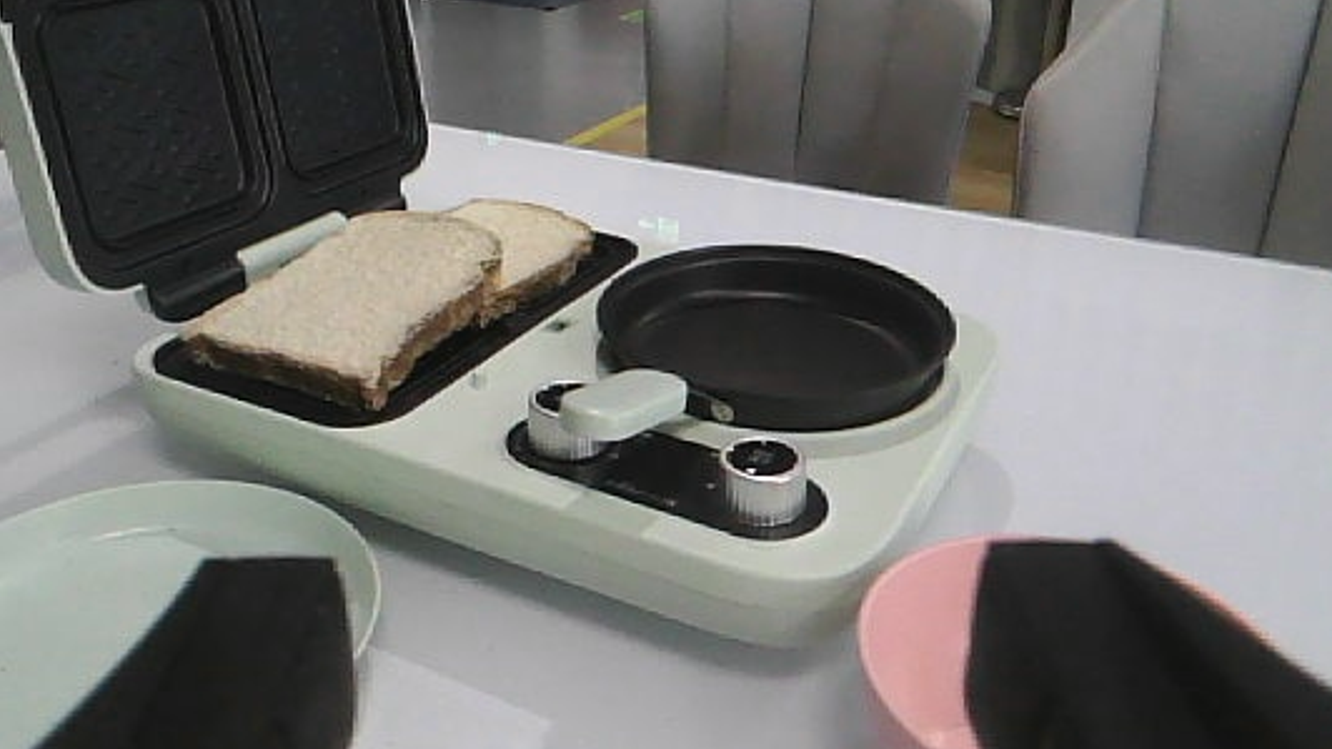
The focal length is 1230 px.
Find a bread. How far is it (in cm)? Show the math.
Pixel: (341, 324)
Edges: (265, 378), (491, 234)
Span in pixels = sqrt((491 - 265)^2 + (378 - 234)^2) = 268 px
Physical span ≈ 13.1 cm
Depth = focal length * physical span / span in pixels = 1230 * 13.1 / 268 = 60.1 cm
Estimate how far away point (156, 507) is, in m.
0.529
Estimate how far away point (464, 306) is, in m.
0.567
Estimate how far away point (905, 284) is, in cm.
60.1
